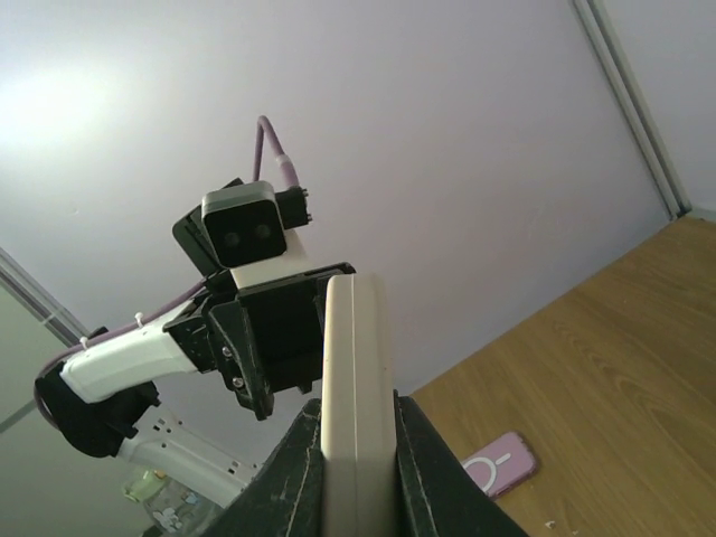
- pixel (59, 118) z distance from camera (cm): 67.5
- pixel (340, 396) / pixel (355, 29) distance (cm): 70.9
- pixel (355, 29) z-depth (cm): 66.8
- straight-line distance pixel (655, 357) to pixel (518, 433) (cm): 20.0
- pixel (655, 357) depth (from camera) (cm): 55.6
